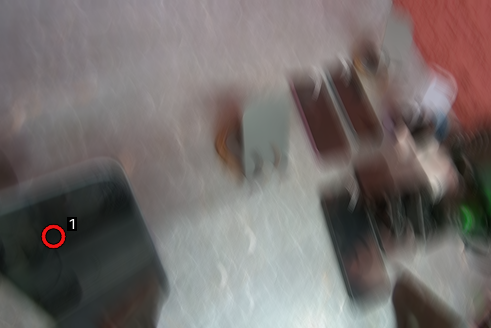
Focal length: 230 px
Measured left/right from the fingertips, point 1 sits 12.5 cm left.
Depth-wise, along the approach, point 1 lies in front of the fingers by 4.0 cm.
